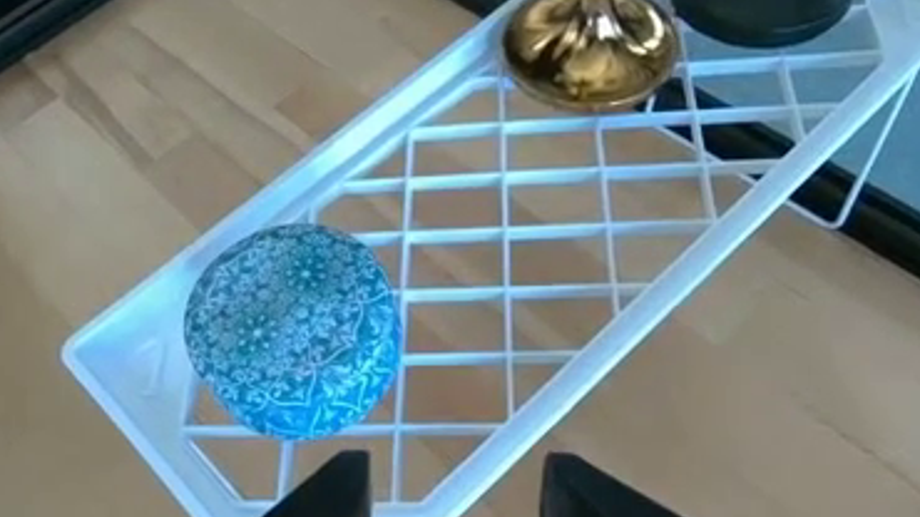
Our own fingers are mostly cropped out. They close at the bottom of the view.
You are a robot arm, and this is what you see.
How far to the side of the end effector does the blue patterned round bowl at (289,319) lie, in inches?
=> 1.5 inches left, approximately.
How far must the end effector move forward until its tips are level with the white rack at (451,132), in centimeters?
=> Looks like 22.5 centimeters.
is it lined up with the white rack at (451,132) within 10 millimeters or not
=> No
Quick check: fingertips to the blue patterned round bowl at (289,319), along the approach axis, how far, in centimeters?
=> I'd say 12.3 centimeters.
